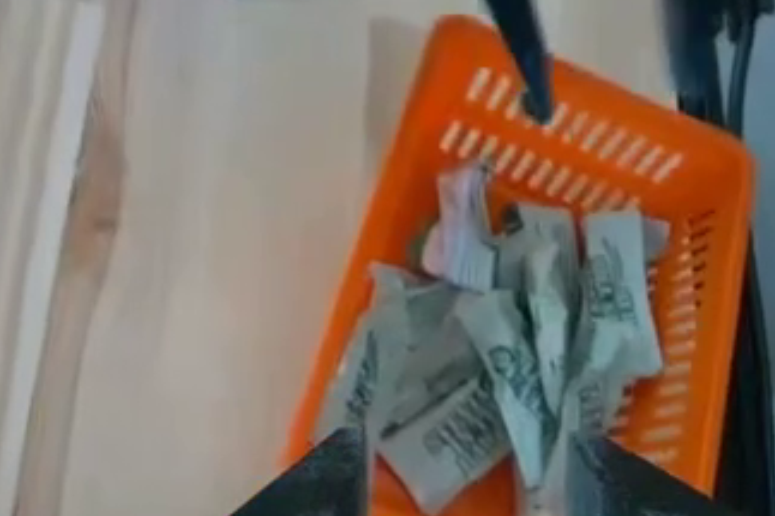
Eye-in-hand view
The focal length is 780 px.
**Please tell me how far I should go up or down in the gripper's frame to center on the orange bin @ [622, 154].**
2.5 centimeters up

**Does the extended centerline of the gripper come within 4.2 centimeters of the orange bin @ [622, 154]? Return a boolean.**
false

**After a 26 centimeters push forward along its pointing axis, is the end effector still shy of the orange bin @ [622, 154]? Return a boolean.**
false

